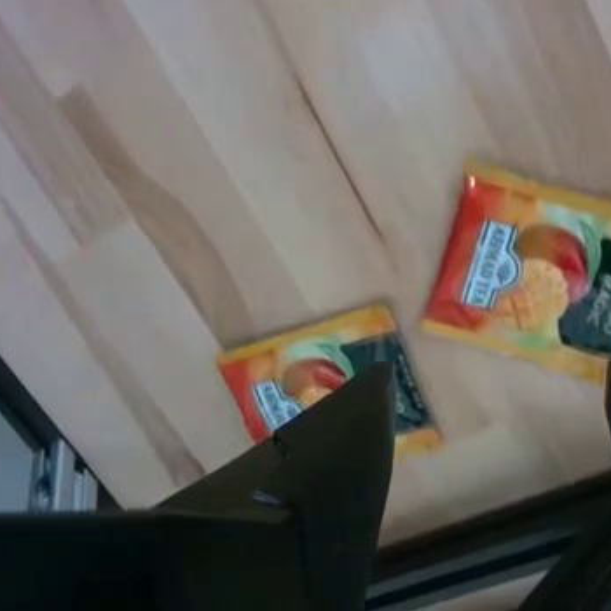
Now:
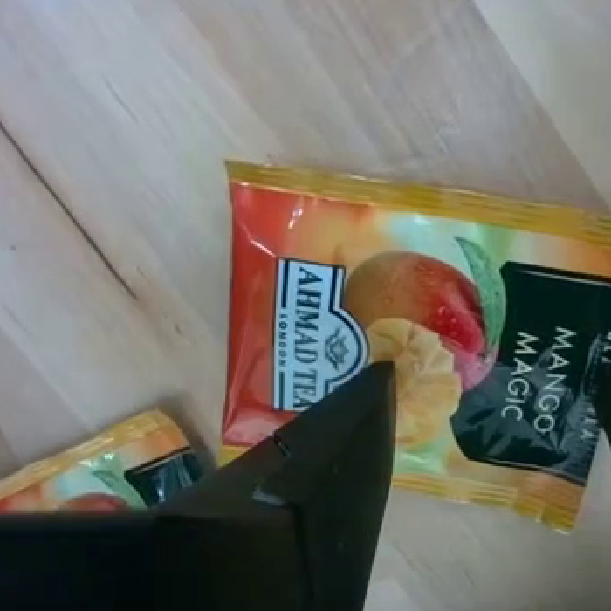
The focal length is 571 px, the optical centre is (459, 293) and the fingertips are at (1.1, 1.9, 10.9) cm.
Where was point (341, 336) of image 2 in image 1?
[508, 265]
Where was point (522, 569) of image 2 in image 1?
[586, 413]
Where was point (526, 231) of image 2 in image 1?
out of view
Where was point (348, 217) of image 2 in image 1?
[525, 201]
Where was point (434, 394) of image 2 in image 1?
[552, 304]
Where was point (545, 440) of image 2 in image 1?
[608, 338]
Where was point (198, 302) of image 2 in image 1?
[424, 239]
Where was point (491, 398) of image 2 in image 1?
[582, 310]
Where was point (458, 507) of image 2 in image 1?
[552, 373]
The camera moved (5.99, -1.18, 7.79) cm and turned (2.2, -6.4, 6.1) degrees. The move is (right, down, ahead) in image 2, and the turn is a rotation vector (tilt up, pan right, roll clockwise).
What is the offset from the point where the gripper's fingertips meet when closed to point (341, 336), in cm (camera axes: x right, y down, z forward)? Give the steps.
In image 1: (508, 265)
Lens distortion: small
Without the rotation = (508, 265) rotated by (-2.2, 6.4, -6.1) degrees = (571, 278)
Disparity in x = 571 - 341 = 230 px
Pixels from centre = 571 - 459 = 112 px
Depth = (focal length * move right - pixels from centre * move ahead) / disparity = (571 * 5.99 - 112 * 7.79) / 230 = (3420.29 - 872.48) / 230 = 2547.81 / 230 = 11.1 cm
Right of the camera = (x - centre x) * depth / focal length = (341 - 459) * 11.1 / 571 = -2.3 cm
Down from the camera = (y - centre y) * depth / focal length = (336 - 293) * 11.1 / 571 = 0.8 cm
From the fingertips = (right, down, depth) - fingertips = (-2.3, 0.8, 11.1) - (1.1, 1.9, 10.9) = (-3.4, -1.1, 0.2) cm
Is that point where the fingertips would close? maybe
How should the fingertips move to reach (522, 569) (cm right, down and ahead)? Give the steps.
In image 1: (586, 413)
Lens distortion: small
Without the rotation = (586, 413) rotated by (-2.2, 6.4, -6.1) degrees = (670, 422)
Disparity in x = 670 - 522 = 148 px
Pixels from centre = 670 - 459 = 211 px
Depth = (focal length * move right - pixels from centre * move ahead) / disparity = (571 * 5.99 - 211 * 7.79) / 148 = (3420.29 - 1643.69) / 148 = 1776.6 / 148 = 12.0 cm
Right of the camera = (x - centre x) * depth / focal length = (522 - 459) * 12.0 / 571 = 1.3 cm
Down from the camera = (y - centre y) * depth / focal length = (569 - 293) * 12.0 / 571 = 5.8 cm
From the fingertips = (right, down, depth) - fingertips = (1.3, 5.8, 12.0) - (1.1, 1.9, 10.9) = (0.2, 3.9, 1.1) cm
Is that point where the fingertips would close? no
